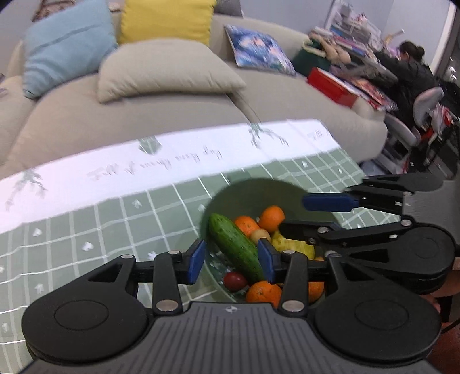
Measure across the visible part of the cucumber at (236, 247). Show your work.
Real span ≈ 3.4 cm
Endpoints: (226, 256), (247, 238)
Span in the image = √((247 - 226)² + (256 - 238)²) = 28 px
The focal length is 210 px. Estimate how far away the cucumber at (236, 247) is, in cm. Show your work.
Depth = focal length · real span / span in the image = 210 · 3.4 / 28 = 25.5 cm
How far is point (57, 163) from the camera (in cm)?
33.7
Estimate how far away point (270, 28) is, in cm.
102.8
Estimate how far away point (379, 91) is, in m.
0.974
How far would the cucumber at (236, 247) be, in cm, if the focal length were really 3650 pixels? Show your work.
Depth = focal length · real span / span in the image = 3650 · 3.4 / 28 = 443.2 cm
